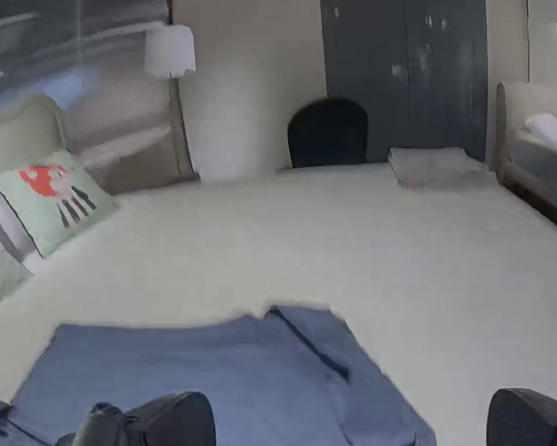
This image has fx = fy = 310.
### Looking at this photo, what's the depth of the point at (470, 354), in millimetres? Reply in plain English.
The estimated depth of the point at (470, 354) from the camera is 278 mm.

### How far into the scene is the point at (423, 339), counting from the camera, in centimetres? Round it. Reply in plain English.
Relative to the camera, the point at (423, 339) sits at a depth of 32 cm.

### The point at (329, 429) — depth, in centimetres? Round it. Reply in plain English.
The depth of the point at (329, 429) is 23 cm.

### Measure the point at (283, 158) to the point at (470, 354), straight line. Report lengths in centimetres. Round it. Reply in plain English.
The point at (470, 354) lies at a distance from the point at (283, 158) of about 258 cm.

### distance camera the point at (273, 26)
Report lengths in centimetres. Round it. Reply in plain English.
Relative to the camera, the point at (273, 26) sits at a depth of 235 cm.

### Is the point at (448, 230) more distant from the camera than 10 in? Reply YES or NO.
YES

